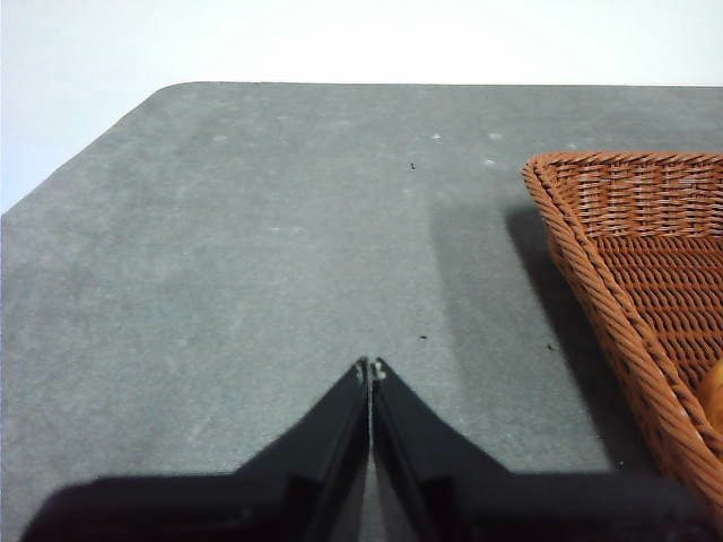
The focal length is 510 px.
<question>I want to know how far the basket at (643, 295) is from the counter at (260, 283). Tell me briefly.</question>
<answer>My estimate is 244 mm.</answer>
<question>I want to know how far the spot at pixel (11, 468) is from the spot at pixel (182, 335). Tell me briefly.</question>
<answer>My estimate is 102 mm.</answer>
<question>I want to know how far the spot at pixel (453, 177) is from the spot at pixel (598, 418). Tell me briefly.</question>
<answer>My estimate is 276 mm.</answer>
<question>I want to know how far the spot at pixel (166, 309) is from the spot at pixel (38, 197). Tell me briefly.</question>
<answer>My estimate is 218 mm.</answer>
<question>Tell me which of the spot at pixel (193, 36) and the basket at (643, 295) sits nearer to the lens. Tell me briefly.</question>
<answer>Looks like the basket at (643, 295).</answer>
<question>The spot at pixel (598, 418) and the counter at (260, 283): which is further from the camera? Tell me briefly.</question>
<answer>The counter at (260, 283) is further away.</answer>
